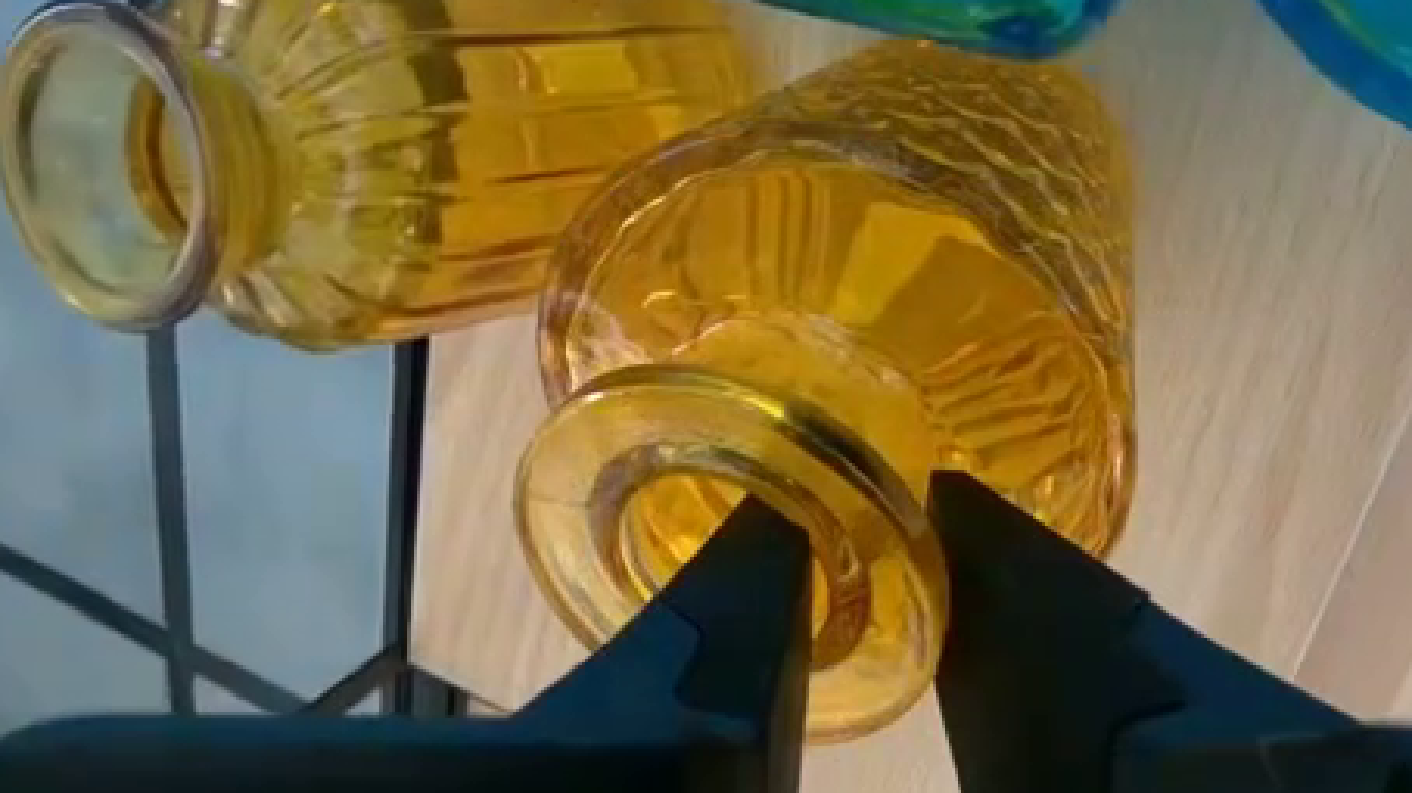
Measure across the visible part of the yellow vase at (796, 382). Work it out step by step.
Actual span ≈ 7.4 cm
Endpoints: (542, 350), (1131, 424)
Apparent span = sqrt((1131 - 542)^2 + (424 - 350)^2) = 594 px
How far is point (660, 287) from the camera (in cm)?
11.4
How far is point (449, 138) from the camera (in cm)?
12.5
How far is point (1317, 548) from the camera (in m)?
0.175
